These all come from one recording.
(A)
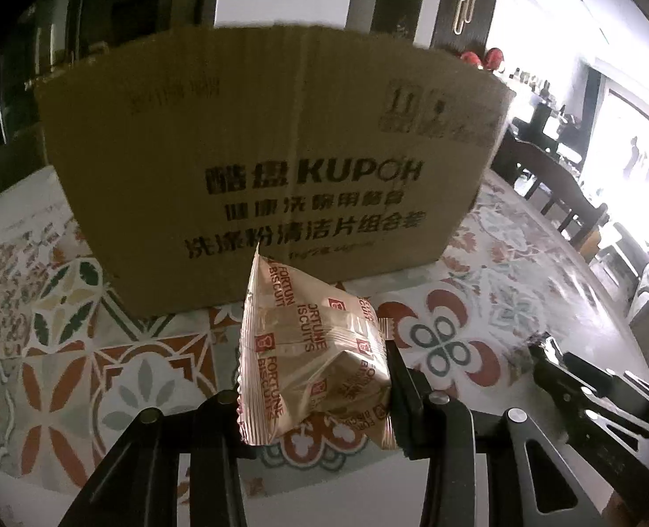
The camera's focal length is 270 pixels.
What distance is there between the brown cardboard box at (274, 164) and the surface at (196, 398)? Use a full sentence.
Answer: Between the brown cardboard box at (274, 164) and the surface at (196, 398), the distance is 121 millimeters.
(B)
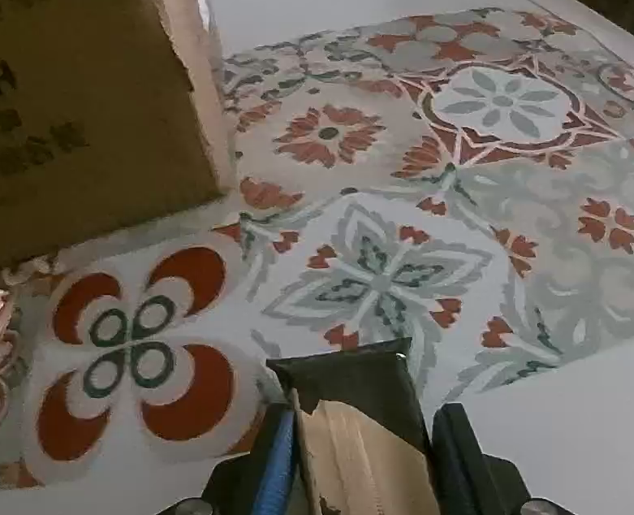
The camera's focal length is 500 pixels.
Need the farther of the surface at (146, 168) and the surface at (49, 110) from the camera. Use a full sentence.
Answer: Ranking the surface at (146, 168) and the surface at (49, 110) by depth, the farther comes out as the surface at (146, 168).
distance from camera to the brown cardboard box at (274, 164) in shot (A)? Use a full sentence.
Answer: Seen from the camera, the brown cardboard box at (274, 164) in shot (A) lies at a depth of 102 millimeters.
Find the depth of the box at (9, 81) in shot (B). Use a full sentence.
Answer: The distance between the lens and the box at (9, 81) in shot (B) is 149 millimeters.
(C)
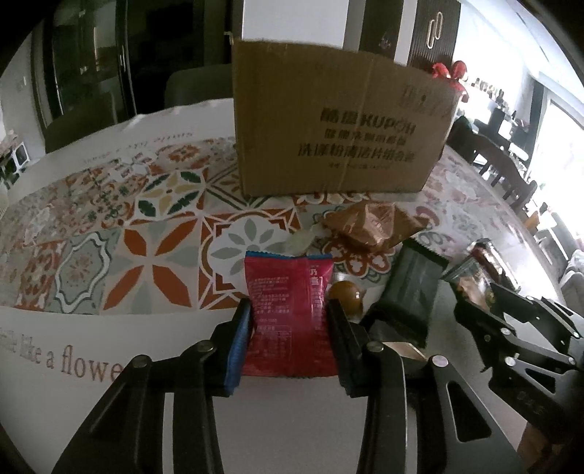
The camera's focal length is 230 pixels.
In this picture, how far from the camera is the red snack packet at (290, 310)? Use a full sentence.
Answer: By my estimate, the red snack packet at (290, 310) is 103 millimeters from the camera.
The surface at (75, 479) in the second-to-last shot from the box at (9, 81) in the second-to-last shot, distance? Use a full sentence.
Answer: The distance from the surface at (75, 479) in the second-to-last shot to the box at (9, 81) in the second-to-last shot is 138 millimeters.
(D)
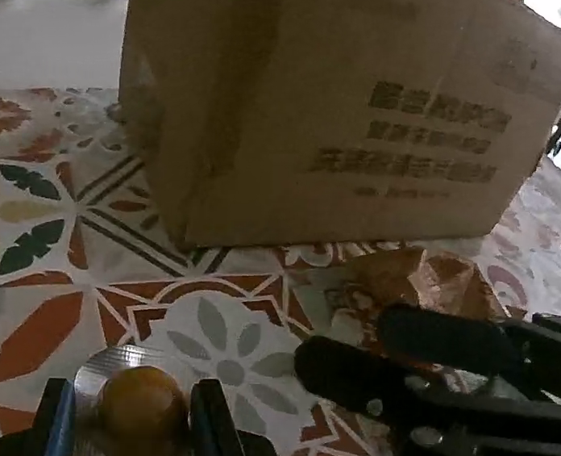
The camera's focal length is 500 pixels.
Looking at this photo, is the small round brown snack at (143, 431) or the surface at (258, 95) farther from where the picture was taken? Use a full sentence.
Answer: Comparing how far the small round brown snack at (143, 431) and the surface at (258, 95) are from the camera, the farther is the surface at (258, 95).
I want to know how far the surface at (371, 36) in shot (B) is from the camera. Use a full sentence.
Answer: Measured from the camera, the surface at (371, 36) in shot (B) is 315 millimeters away.
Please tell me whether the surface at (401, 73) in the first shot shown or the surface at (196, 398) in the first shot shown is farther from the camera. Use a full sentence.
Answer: Checking the surface at (401, 73) in the first shot shown against the surface at (196, 398) in the first shot shown, the farther from the camera turns out to be the surface at (196, 398) in the first shot shown.
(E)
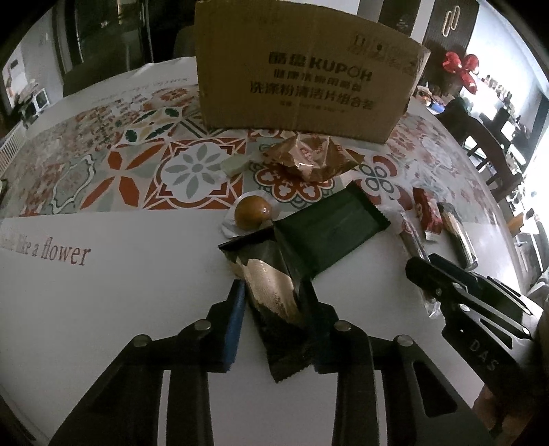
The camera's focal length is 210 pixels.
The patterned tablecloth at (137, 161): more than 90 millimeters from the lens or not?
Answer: yes
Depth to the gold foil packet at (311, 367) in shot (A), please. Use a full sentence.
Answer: The gold foil packet at (311, 367) in shot (A) lies at roughly 78 millimeters from the camera.
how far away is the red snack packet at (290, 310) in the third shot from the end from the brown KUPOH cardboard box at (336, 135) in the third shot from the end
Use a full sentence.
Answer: The Euclidean distance from the brown KUPOH cardboard box at (336, 135) in the third shot from the end to the red snack packet at (290, 310) in the third shot from the end measures 151 millimeters.
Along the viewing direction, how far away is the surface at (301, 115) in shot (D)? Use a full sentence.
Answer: Relative to the camera, the surface at (301, 115) in shot (D) sits at a depth of 191 millimeters.
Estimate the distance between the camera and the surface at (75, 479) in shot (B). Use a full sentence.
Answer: The camera sees the surface at (75, 479) in shot (B) at a depth of 134 millimeters.
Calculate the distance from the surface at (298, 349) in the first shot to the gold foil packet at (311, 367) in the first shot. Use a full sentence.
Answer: The distance from the surface at (298, 349) in the first shot to the gold foil packet at (311, 367) in the first shot is 7 millimeters.
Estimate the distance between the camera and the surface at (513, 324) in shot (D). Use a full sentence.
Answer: The camera is separated from the surface at (513, 324) in shot (D) by 163 millimeters.
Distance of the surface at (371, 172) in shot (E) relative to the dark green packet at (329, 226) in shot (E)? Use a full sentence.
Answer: The estimated distance from the surface at (371, 172) in shot (E) to the dark green packet at (329, 226) in shot (E) is 102 millimeters.
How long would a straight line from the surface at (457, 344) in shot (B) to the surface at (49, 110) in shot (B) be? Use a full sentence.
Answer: The real-world distance between the surface at (457, 344) in shot (B) and the surface at (49, 110) in shot (B) is approximately 165 millimeters.
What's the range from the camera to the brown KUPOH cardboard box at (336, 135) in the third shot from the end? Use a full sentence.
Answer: The distance from the camera to the brown KUPOH cardboard box at (336, 135) in the third shot from the end is 175 millimeters.
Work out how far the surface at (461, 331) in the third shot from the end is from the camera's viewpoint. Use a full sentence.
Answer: The picture puts the surface at (461, 331) in the third shot from the end at a depth of 137 millimeters.
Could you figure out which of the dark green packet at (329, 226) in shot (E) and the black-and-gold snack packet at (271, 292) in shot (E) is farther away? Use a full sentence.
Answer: Of the dark green packet at (329, 226) in shot (E) and the black-and-gold snack packet at (271, 292) in shot (E), the one sitting further away is the dark green packet.
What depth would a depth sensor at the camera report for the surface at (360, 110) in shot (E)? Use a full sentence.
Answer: Relative to the camera, the surface at (360, 110) in shot (E) sits at a depth of 188 millimeters.
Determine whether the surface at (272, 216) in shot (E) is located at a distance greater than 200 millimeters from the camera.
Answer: no
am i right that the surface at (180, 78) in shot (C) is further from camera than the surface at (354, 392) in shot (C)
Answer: yes
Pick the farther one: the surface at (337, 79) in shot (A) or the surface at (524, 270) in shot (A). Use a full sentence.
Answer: Looking at the surface at (337, 79) in shot (A) and the surface at (524, 270) in shot (A), the one further back is the surface at (524, 270) in shot (A).
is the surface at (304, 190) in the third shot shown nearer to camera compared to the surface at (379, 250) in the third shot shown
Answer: no
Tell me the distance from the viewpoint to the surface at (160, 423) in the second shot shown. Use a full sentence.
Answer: The distance from the camera to the surface at (160, 423) in the second shot shown is 144 millimeters.
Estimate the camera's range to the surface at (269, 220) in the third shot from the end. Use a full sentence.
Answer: The surface at (269, 220) in the third shot from the end appears at a camera distance of 202 millimeters.
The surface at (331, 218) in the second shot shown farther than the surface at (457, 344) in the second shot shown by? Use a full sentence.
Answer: Subtracting the depth of the surface at (457, 344) in the second shot shown from that of the surface at (331, 218) in the second shot shown gives 48 millimeters.
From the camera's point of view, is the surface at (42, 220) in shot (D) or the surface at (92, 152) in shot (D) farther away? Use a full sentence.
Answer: Seen from the camera, of the surface at (92, 152) in shot (D) and the surface at (42, 220) in shot (D) the further one is the surface at (92, 152) in shot (D).
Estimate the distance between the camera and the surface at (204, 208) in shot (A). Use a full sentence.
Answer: From the lens, the surface at (204, 208) in shot (A) is about 106 millimeters away.
